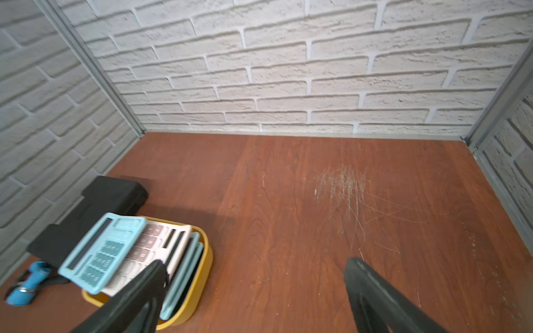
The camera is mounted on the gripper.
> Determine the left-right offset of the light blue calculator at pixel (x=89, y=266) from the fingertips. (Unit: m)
Left: 0.289 metres.
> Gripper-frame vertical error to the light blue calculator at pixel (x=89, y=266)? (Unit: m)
Down: 0.204 metres.
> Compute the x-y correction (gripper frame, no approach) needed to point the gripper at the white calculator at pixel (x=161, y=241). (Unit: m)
Left: 0.175 metres, then down: 0.181 metres.
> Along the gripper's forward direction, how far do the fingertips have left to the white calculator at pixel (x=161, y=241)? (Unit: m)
0.181 metres.
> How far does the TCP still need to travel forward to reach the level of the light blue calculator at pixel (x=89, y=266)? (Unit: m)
0.148 metres.
